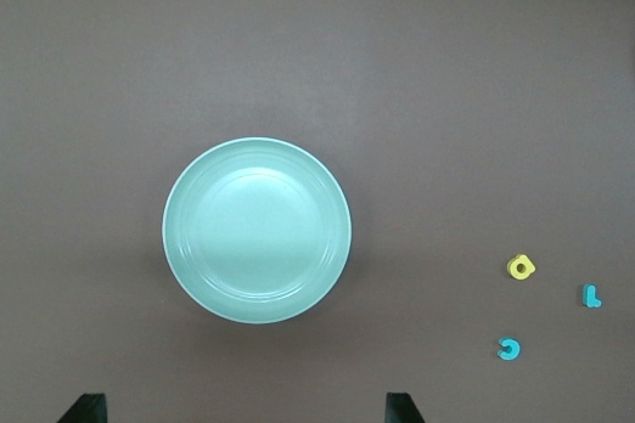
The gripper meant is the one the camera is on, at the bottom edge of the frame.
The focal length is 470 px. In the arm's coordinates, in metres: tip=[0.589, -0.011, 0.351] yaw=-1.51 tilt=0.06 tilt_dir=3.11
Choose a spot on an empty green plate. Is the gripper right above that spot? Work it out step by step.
Empty green plate: pixel (258, 231)
Going straight down, the gripper lands at: (270, 233)
Error right in the image ≈ -0.013 m
Error up in the image ≈ 0.003 m
Image right, in the arm's axes = (cos(yaw), sin(yaw)) = (cos(-1.51), sin(-1.51)) = (0.061, -0.998)
Image up, in the arm's axes = (-sin(yaw), cos(yaw)) = (0.998, 0.061)
Move = error right · image right + error up · image up = -0.013 · (0.061, -0.998) + 0.003 · (0.998, 0.061) = (0.002, 0.013) m
Goal = tip + move = (0.589, -0.011) + (0.002, 0.013) = (0.591, 0.002) m
Distance to move = √(0.002² + 0.013²) = 0.013 m
Lined up (within 0.02 m)? 0.013 < 0.02, so yes
